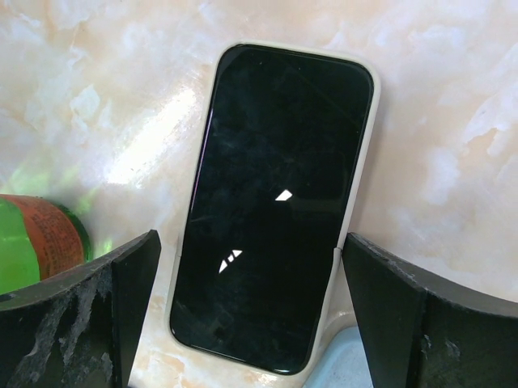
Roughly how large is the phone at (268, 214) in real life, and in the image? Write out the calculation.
Actual size ≈ 14.6 cm
Edge pixels: (237, 360), (304, 52)
Size in the image = √((304 − 237)² + (360 − 52)²) = 315 px
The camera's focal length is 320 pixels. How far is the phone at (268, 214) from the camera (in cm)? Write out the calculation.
Distance from the camera = focal length × actual size / size in the image = 320 × 14.6 / 315 = 14.8 cm
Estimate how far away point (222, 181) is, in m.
0.15
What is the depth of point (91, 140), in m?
0.17
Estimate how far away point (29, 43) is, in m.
0.17
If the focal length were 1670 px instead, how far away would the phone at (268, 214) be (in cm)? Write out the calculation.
Distance from the camera = focal length × actual size / size in the image = 1670 × 14.6 / 315 = 77.4 cm
